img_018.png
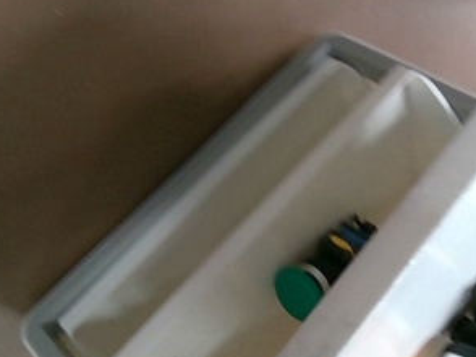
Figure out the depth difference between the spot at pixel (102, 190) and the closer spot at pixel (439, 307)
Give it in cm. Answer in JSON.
{"answer_cm": 16.4}
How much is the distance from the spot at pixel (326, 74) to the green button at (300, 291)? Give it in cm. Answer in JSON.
{"answer_cm": 14.5}
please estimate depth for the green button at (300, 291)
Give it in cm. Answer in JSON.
{"answer_cm": 38.6}
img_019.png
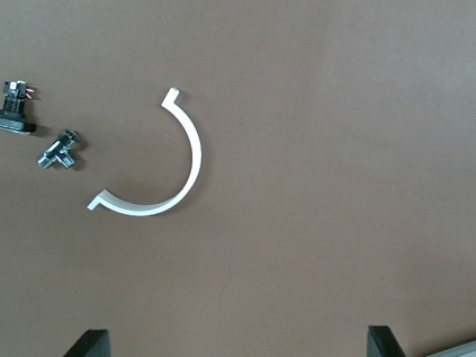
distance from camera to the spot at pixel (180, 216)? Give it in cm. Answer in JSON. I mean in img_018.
{"answer_cm": 39.8}
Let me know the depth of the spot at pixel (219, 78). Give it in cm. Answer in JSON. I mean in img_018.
{"answer_cm": 40.2}
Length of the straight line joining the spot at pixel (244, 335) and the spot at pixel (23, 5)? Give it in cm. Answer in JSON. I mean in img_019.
{"answer_cm": 52.6}
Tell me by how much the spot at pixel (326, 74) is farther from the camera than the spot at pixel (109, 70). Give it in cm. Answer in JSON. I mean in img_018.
{"answer_cm": 7.7}
